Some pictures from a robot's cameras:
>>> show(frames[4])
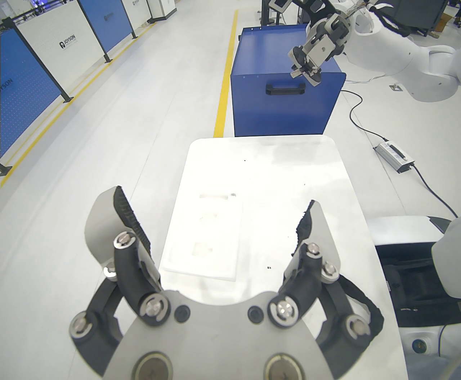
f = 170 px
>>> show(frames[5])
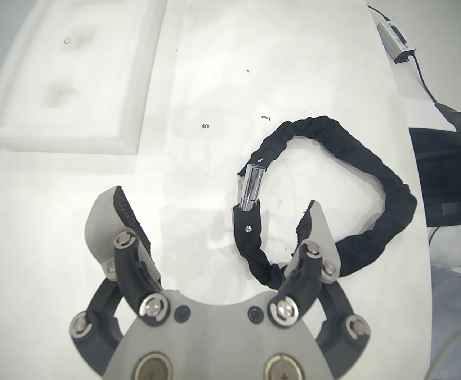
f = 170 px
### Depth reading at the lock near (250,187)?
0.18 metres

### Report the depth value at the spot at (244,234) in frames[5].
0.18 metres

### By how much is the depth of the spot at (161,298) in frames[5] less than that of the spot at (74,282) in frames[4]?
1.02 metres

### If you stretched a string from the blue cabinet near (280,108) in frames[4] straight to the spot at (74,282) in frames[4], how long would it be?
1.59 metres

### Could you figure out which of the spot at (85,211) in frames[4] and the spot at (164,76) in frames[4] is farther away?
the spot at (164,76) in frames[4]

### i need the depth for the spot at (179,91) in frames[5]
0.24 metres

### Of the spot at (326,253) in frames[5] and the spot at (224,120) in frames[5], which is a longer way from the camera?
the spot at (224,120) in frames[5]

